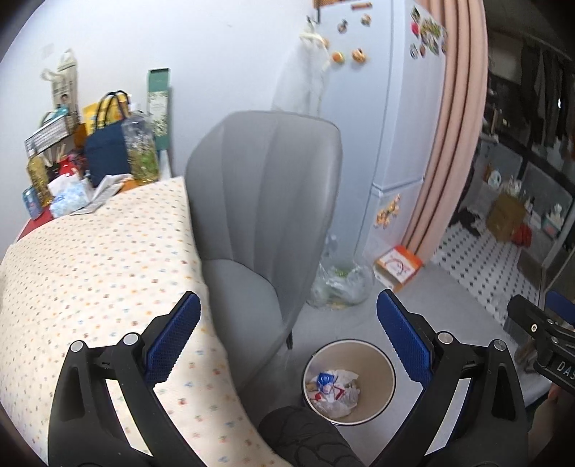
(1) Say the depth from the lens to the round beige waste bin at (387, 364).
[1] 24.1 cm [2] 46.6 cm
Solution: 2
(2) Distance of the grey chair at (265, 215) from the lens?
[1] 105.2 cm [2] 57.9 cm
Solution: 2
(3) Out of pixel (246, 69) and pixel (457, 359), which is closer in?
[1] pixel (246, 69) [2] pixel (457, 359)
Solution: 2
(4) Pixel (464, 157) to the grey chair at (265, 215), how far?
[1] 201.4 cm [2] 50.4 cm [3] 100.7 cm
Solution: 3
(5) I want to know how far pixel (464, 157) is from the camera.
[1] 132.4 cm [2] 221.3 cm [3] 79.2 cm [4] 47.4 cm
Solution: 3
